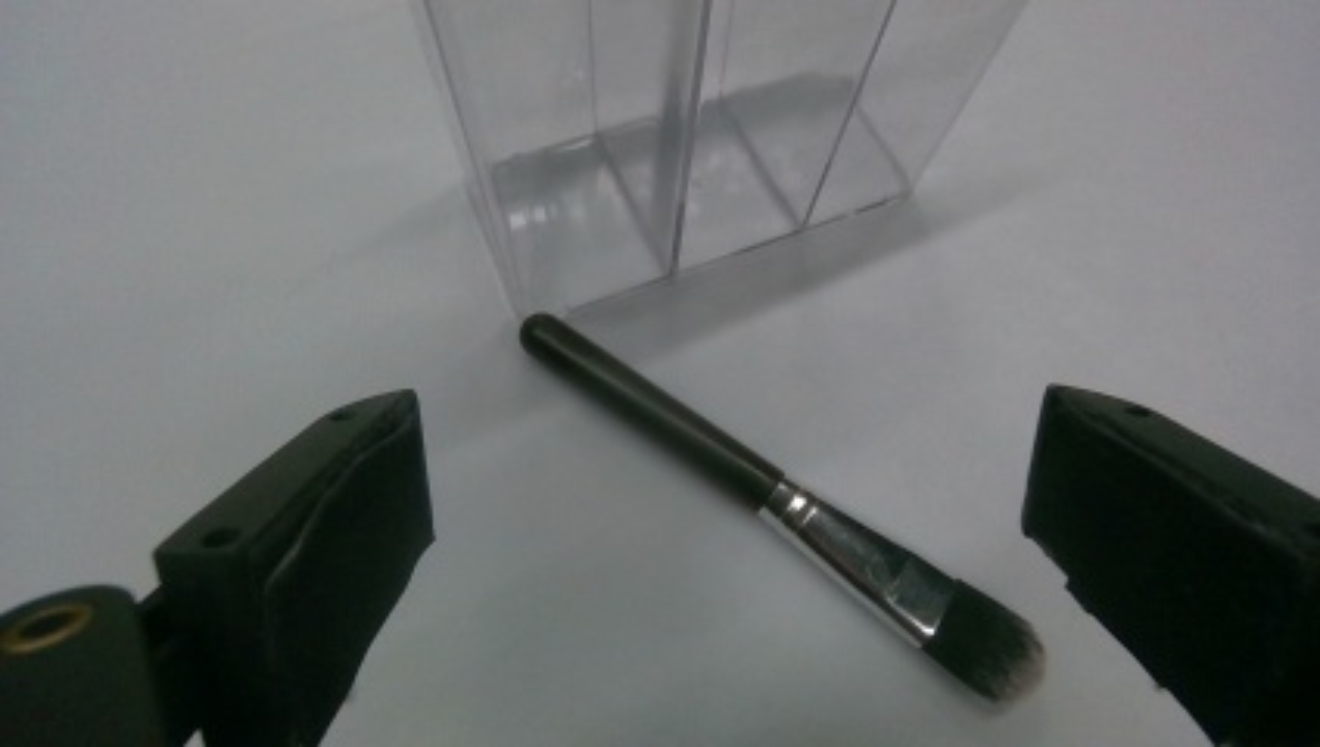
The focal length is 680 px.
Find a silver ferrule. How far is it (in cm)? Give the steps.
Position in the image: (901, 586)
Edge pixels: (773, 491), (942, 618)
Size in pixels = √((942 - 773)² + (618 - 491)²) = 211 px
True size ≈ 4.5 cm
Distance from the camera = focal length × true size / size in pixels = 680 × 4.5 / 211 = 14.5 cm
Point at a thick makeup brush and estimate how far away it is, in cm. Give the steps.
Position in the image: (960, 627)
Edge pixels: (544, 315), (1035, 683)
Size in pixels = √((1035 - 544)² + (683 - 315)²) = 614 px
True size ≈ 13.8 cm
Distance from the camera = focal length × true size / size in pixels = 680 × 13.8 / 614 = 15.3 cm
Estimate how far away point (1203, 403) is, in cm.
18.2
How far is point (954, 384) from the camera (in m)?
0.18
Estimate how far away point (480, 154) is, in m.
0.12
